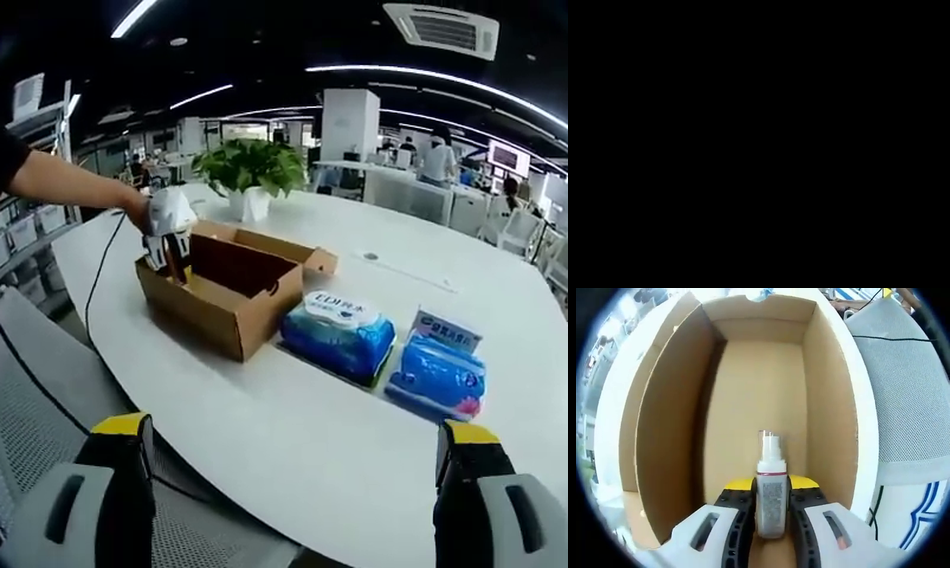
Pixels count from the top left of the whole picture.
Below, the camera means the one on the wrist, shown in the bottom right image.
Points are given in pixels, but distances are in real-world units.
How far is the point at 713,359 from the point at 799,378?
0.133 meters

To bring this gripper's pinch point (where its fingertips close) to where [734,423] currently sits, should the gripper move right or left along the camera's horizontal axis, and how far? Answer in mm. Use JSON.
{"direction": "left", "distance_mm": 38}

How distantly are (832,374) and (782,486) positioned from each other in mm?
106

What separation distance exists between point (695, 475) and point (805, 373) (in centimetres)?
20.6

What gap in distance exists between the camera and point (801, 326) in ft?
0.442

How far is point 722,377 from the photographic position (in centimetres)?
15.6

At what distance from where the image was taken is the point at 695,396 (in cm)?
13.6

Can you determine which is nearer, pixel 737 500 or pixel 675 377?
pixel 737 500

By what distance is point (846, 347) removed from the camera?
0.626 feet

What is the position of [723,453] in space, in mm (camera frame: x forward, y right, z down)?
(138, -53, 36)

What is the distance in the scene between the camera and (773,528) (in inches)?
3.48

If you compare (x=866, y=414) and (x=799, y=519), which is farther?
(x=866, y=414)

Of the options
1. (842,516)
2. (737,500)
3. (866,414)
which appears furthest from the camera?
(866,414)

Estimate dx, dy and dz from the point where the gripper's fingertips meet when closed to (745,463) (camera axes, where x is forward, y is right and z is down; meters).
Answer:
(0.014, -0.024, -0.003)

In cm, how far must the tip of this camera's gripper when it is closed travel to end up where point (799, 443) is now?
5.3

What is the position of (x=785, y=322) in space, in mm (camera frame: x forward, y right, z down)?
(130, 23, -142)

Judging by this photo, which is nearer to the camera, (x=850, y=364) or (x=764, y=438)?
(x=764, y=438)

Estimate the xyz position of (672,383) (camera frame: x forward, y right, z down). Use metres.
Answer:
(0.090, -0.094, -0.039)

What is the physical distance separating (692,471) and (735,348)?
190 millimetres

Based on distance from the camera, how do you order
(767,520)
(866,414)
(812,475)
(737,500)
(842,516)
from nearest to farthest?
(842,516) → (737,500) → (767,520) → (812,475) → (866,414)

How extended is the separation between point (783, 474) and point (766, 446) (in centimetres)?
3.0

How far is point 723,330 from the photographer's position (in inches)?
5.58

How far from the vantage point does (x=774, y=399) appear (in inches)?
6.05

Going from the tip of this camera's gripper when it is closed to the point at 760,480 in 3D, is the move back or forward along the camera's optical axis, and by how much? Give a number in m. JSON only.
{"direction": "back", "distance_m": 0.022}

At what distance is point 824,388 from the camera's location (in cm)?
10.6

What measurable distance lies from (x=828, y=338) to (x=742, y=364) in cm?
12.0

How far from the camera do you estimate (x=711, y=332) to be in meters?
0.137
